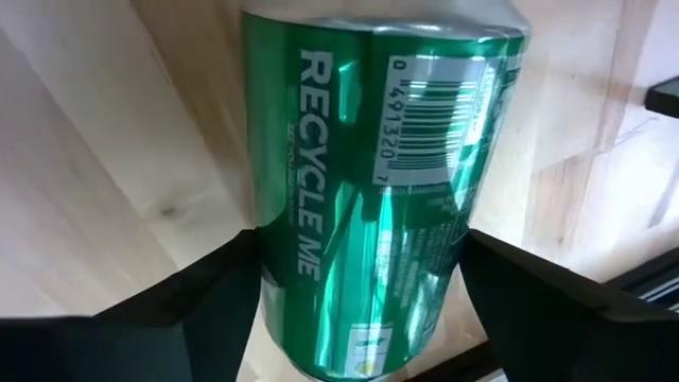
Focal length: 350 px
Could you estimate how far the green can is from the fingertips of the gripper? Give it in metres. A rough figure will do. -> 0.06 m.
